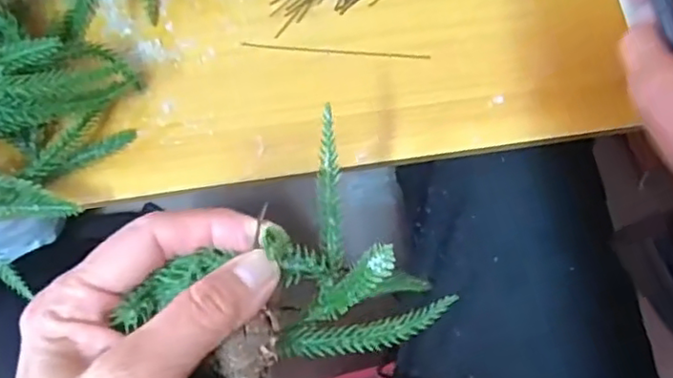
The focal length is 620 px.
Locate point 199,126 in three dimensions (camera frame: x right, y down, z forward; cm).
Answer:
(-7.1, -3.3, 32.6)

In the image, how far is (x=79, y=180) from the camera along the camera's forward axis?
1.043ft

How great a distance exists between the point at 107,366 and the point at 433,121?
0.205m

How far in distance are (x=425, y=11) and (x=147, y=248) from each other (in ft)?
0.664

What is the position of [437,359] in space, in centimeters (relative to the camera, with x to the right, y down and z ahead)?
(6.4, 10.8, 39.1)

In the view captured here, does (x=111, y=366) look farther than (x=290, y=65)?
No

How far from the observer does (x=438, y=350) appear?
39.0 centimetres

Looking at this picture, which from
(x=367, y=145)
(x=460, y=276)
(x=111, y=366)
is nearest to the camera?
(x=111, y=366)

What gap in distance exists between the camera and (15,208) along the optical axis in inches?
11.50

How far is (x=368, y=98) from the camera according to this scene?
32.5cm

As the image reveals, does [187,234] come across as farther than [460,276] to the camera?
No

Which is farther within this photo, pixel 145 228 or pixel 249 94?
pixel 249 94

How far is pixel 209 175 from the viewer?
1.057 ft

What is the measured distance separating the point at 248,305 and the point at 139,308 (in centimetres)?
3.8

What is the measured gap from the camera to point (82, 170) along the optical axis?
0.320 metres

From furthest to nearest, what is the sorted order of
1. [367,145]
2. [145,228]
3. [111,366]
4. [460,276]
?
[460,276], [367,145], [145,228], [111,366]

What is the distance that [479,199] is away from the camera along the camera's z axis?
35.4 cm

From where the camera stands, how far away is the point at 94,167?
1.050 ft

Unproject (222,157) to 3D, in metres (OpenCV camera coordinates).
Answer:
(-0.059, -0.016, 0.322)

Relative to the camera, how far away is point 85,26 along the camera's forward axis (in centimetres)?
33.4

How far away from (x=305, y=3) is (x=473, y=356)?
229 mm

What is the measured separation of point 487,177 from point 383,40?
0.097m

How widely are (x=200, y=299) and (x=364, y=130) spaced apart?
154mm
